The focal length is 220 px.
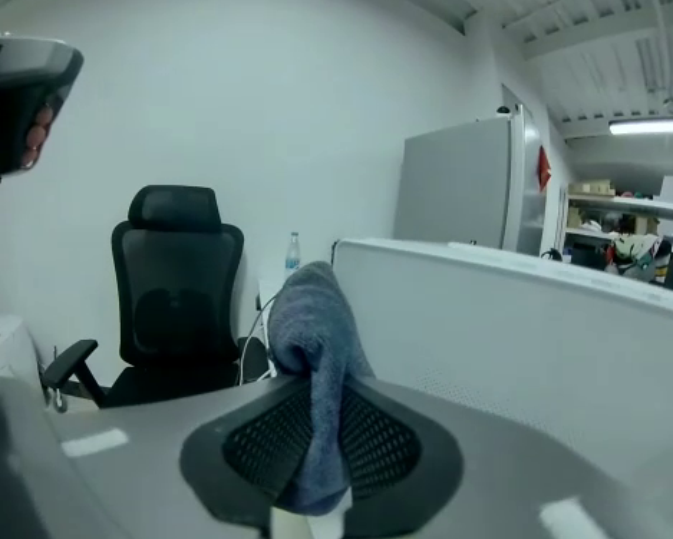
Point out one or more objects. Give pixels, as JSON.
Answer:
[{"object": "grey-blue cloth", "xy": [327, 324]}]

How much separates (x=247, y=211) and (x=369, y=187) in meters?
0.594

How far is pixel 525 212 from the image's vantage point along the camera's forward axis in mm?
574

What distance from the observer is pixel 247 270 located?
0.926 metres

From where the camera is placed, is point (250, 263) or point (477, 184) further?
point (250, 263)

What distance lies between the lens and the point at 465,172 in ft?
2.301

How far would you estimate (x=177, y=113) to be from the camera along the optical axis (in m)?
0.668

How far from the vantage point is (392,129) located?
3.322ft

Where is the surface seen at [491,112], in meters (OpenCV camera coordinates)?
(1.009, -1.015, 1.046)

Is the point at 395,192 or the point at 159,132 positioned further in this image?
the point at 395,192

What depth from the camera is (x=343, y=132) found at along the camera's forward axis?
932 mm

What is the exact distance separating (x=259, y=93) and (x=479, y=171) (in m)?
0.956

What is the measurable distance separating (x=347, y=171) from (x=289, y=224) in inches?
14.97

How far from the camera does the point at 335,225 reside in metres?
1.019

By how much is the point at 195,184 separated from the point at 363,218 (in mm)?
783

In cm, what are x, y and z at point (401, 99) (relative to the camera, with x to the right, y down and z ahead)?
(36.0, -93.6, 99.0)

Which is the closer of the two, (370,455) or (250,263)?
(370,455)

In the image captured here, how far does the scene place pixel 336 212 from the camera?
1008 millimetres
